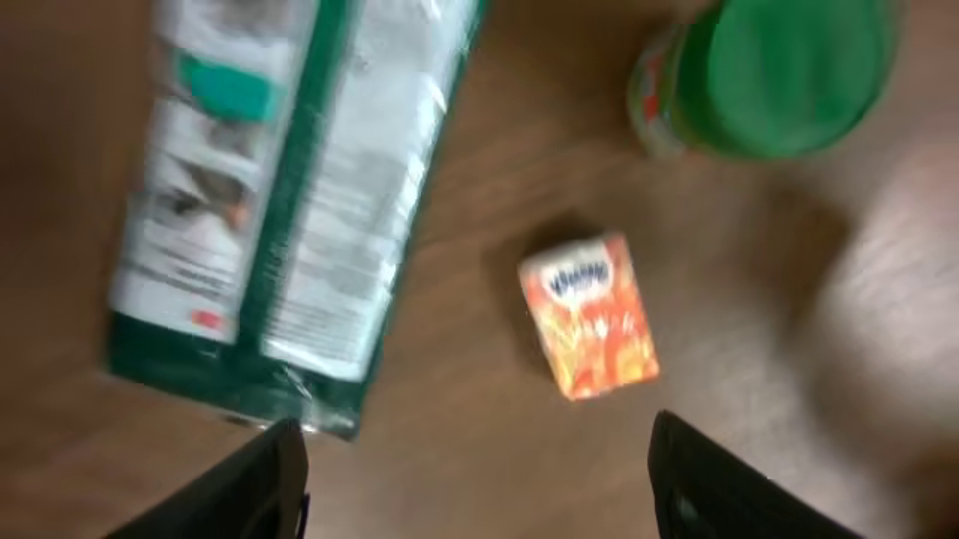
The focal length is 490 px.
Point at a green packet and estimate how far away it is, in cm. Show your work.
Position in the image: (285, 195)
Opposite edges: (144, 174), (413, 219)
Apparent size = sqrt((413 - 144)^2 + (219 - 174)^2) = 273 px
Actual size ≈ 13.2 cm
Distance from the camera = focal length * actual size / apparent size = 490 * 13.2 / 273 = 23.7 cm
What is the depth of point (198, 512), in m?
0.06
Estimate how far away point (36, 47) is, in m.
0.23
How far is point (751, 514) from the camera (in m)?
0.06
